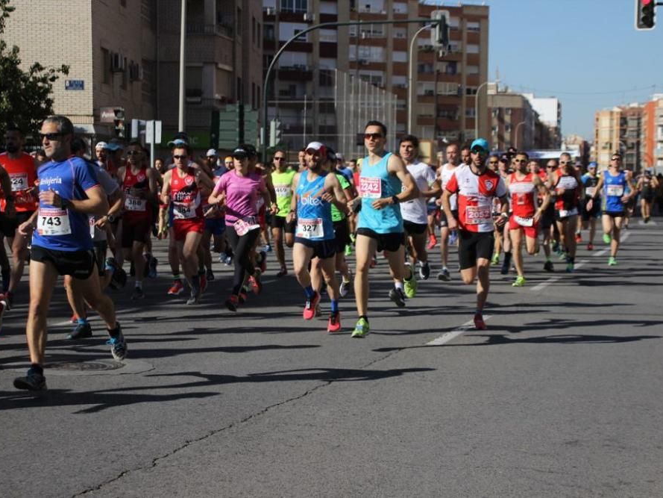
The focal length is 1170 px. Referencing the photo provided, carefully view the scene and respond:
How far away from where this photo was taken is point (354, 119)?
63273 mm

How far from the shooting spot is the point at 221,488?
5274 mm

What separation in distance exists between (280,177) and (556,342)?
9301mm

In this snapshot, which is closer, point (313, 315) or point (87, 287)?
point (87, 287)

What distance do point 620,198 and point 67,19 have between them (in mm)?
22161

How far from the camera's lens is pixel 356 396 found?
7.69 meters

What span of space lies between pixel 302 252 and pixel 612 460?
6059 mm

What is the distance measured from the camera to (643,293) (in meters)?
16.2

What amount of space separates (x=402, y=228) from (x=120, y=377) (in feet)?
13.6

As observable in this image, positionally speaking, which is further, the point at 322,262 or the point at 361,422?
the point at 322,262

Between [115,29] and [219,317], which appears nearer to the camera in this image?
[219,317]

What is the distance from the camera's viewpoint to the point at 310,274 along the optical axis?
39.6ft

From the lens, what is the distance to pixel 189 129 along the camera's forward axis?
1945 inches

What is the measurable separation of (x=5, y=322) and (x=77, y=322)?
55.8 inches

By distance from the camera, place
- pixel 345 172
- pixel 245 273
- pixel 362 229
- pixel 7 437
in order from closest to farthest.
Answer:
pixel 7 437 → pixel 362 229 → pixel 245 273 → pixel 345 172

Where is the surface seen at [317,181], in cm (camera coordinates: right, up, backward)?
(-14, 67, -1163)

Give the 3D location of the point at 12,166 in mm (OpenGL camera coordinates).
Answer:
(-3642, 936, -13407)

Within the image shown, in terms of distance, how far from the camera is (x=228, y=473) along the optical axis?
555 centimetres

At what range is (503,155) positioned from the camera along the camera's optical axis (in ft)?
66.6

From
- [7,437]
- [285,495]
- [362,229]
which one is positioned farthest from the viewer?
[362,229]

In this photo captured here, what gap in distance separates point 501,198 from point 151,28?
36.0m

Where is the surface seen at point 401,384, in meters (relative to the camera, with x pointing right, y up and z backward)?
(0.49, -0.95, -8.23)

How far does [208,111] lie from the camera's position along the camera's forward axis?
48983 millimetres
